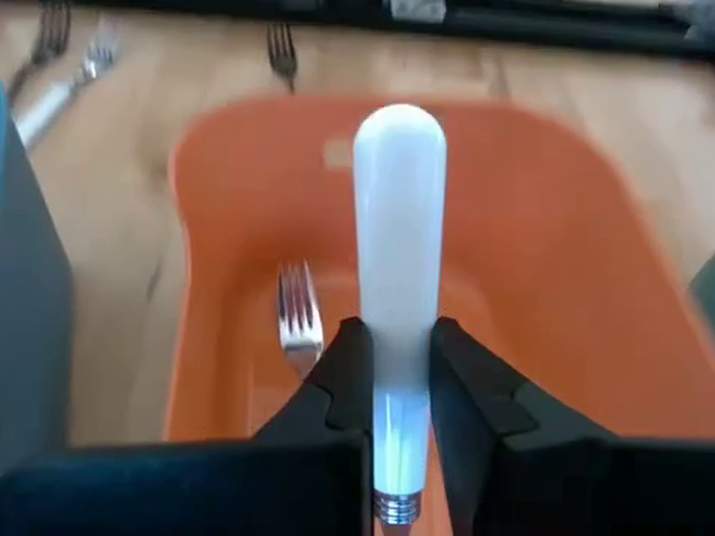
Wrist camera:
Let me know the depth of the spot at (525, 36). 46.2 centimetres
I want the one farther from the camera, the cream-handled fork @ (396, 268) or the spot at (611, 128). The spot at (611, 128)
Depth ordering question: the spot at (523, 325) in front of the spot at (213, 45) relative to the camera? Yep
Kindly provide the distance between the spot at (611, 128) and the cream-handled fork @ (396, 268). 40.1 centimetres
Find the depth of the spot at (268, 463). 3.5 centimetres
